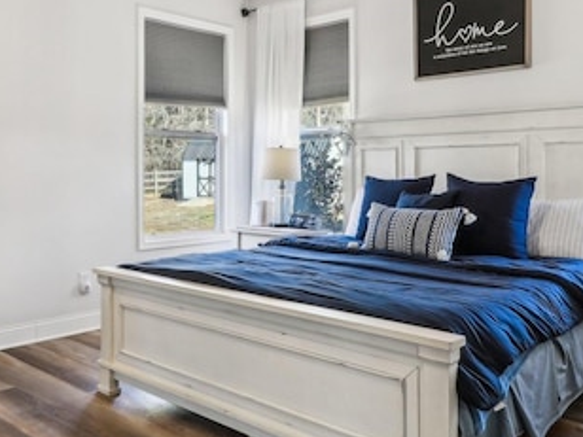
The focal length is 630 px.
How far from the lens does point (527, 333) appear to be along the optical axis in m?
2.24

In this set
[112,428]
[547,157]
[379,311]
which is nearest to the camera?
[379,311]

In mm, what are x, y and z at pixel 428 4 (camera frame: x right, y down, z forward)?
(943, -1472, 4218)

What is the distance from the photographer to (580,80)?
11.8ft

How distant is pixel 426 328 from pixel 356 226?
1971 mm

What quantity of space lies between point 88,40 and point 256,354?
2.94 meters

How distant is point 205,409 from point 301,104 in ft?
9.65

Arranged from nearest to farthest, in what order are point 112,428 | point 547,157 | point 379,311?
point 379,311 → point 112,428 → point 547,157

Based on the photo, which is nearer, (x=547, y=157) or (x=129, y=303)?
(x=129, y=303)

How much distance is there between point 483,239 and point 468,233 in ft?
0.28

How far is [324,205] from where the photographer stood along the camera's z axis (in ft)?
16.7

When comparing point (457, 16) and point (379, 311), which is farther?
point (457, 16)

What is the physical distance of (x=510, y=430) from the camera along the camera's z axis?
85.3 inches

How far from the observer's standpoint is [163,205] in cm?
507

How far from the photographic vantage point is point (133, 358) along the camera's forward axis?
3.11 metres

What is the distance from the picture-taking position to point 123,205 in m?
4.73

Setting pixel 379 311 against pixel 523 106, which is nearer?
pixel 379 311

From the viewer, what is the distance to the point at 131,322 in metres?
3.12

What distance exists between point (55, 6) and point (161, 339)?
258 cm

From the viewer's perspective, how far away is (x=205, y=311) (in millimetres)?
2726

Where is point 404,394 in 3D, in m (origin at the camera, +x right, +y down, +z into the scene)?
(0.36, 0.56, 2.04)

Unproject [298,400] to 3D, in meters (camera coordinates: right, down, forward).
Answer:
(0.03, 0.67, 2.37)

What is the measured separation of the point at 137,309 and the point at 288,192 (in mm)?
2400
